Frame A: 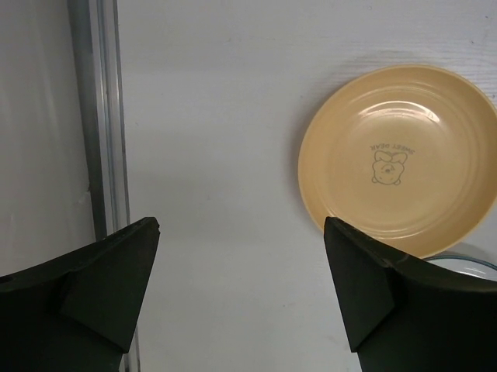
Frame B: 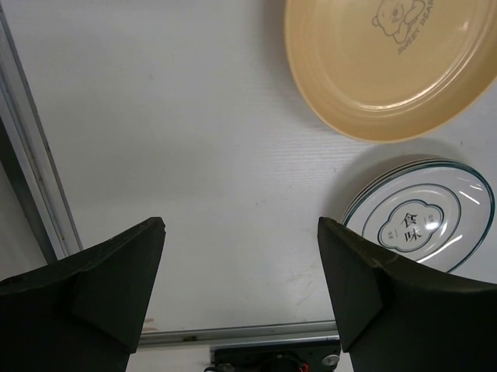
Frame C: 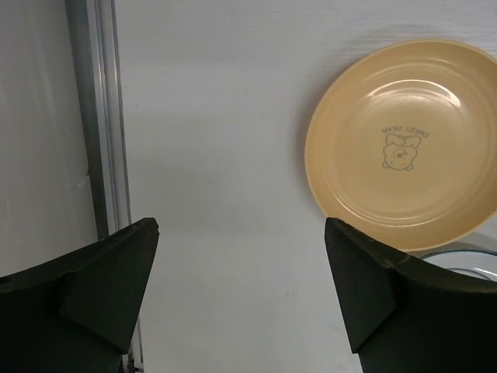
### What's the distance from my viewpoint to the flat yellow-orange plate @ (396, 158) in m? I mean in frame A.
About 0.318 metres.

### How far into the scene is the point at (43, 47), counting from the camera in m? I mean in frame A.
About 0.351 metres.

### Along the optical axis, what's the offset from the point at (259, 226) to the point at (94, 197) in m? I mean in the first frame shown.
About 0.076 metres.

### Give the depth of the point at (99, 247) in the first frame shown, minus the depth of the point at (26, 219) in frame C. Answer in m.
-0.228 metres.

